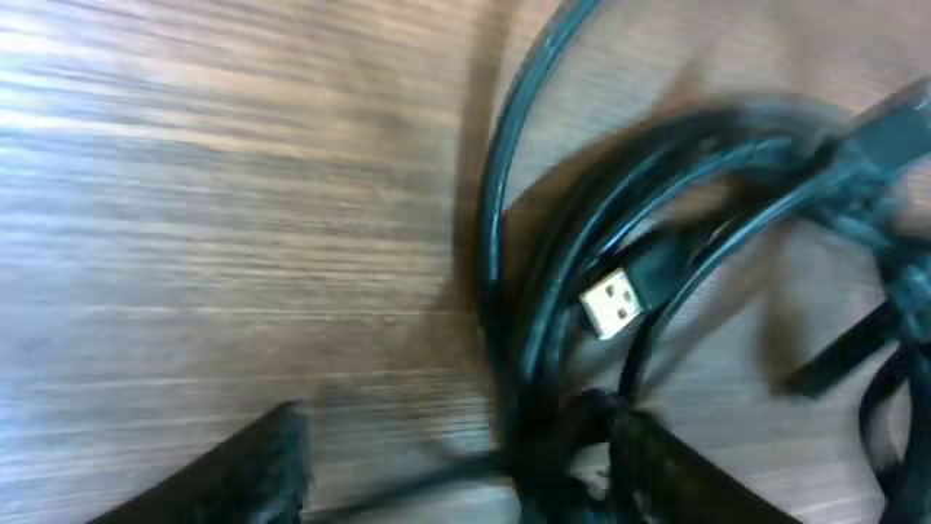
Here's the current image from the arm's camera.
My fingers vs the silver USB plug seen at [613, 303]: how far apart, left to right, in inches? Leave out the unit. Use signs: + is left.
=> -1.4
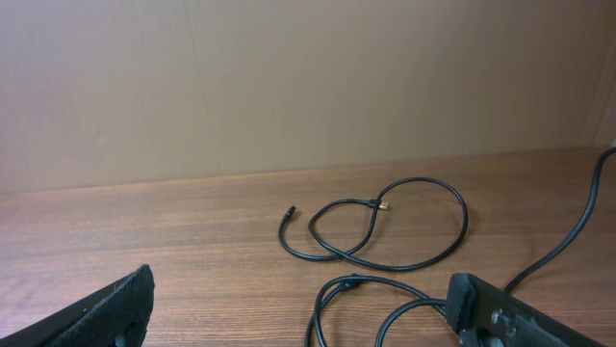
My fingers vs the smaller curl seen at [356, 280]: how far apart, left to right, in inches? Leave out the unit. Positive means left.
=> -2.2
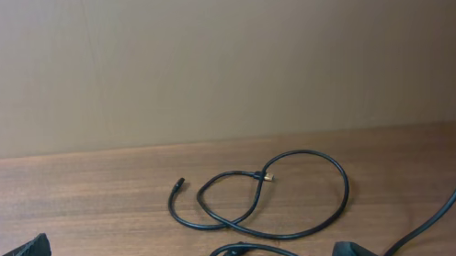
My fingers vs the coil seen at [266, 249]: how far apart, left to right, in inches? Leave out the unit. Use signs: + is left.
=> -3.2
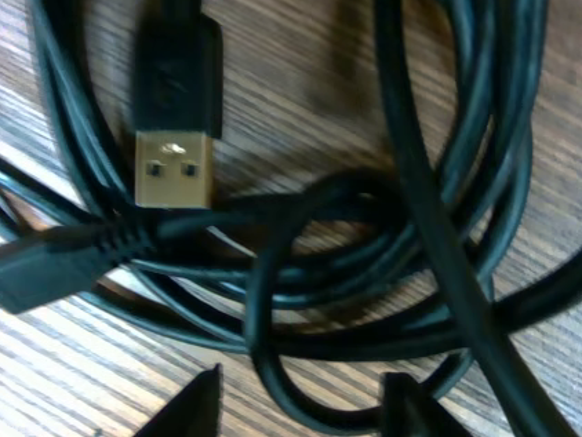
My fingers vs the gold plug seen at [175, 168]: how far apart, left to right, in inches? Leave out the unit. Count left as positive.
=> +1.2
